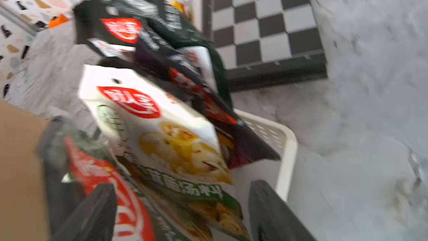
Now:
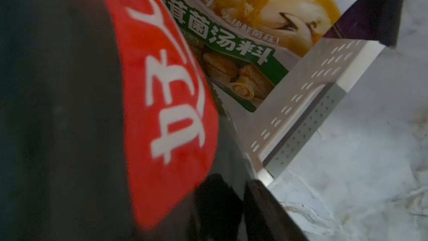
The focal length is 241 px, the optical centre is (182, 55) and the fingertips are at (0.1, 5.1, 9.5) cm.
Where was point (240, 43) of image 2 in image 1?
[199, 188]
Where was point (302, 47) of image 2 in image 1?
[228, 178]
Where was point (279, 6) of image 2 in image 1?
[199, 158]
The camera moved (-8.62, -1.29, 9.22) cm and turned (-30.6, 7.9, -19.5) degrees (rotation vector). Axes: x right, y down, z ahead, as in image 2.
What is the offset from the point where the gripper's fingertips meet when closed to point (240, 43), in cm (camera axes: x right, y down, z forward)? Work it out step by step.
Match in image 1: (199, 188)
Lens distortion: small
With the camera's turn undone = (199, 188) rotated by (30.6, -7.9, 19.5) degrees = (146, 43)
Parallax in x = 146 - 240 = -94 px
Pixels from centre = 146 - 182 = -36 px
Depth = (focal length * move right - pixels from centre * move ahead) / parallax = (241 * (-8.62) - (-36) * 9.22) / (-94) = (-2077.42 - (-331.92)) / (-94) = -1745.5 / (-94) = 18.6 cm
Right of the camera = (x - centre x) * depth / focal length = (240 - 182) * 18.6 / 241 = 4.5 cm
Down from the camera = (y - centre y) * depth / focal length = (43 - 55) * 18.6 / 241 = -0.9 cm
Offset = (right, down, depth) - fingertips = (4.5, -0.9, 18.6) - (0.1, 5.1, 9.5) = (4.4, -6.0, 9.1) cm
Would closing now pinch that exact spot? no
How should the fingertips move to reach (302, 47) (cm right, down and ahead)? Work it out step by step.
Match in image 1: (228, 178)
Lens distortion: small
With the camera's turn undone = (228, 178) rotated by (30.6, -7.9, 19.5) degrees = (173, 43)
Parallax in x = 173 - 302 = -129 px
Pixels from centre = 173 - 182 = -9 px
Depth = (focal length * move right - pixels from centre * move ahead) / parallax = (241 * (-8.62) - (-9) * 9.22) / (-129) = (-2077.42 - (-82.98)) / (-129) = -1994.44 / (-129) = 15.5 cm
Right of the camera = (x - centre x) * depth / focal length = (302 - 182) * 15.5 / 241 = 7.7 cm
Down from the camera = (y - centre y) * depth / focal length = (47 - 55) * 15.5 / 241 = -0.5 cm
Offset = (right, down, depth) - fingertips = (7.7, -0.5, 15.5) - (0.1, 5.1, 9.5) = (7.6, -5.6, 6.0) cm
Would closing now pinch that exact spot? no
